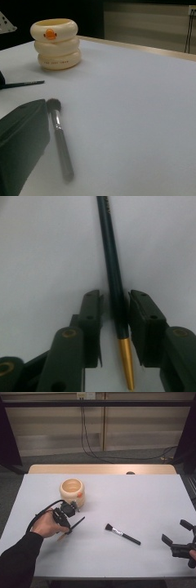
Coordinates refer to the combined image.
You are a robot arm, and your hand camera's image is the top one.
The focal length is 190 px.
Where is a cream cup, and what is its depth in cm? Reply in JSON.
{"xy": [56, 45], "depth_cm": 39.9}
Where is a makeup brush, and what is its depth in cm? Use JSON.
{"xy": [58, 139], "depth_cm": 23.4}
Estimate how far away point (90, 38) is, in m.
0.730
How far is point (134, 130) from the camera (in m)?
0.254
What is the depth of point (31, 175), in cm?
19.9
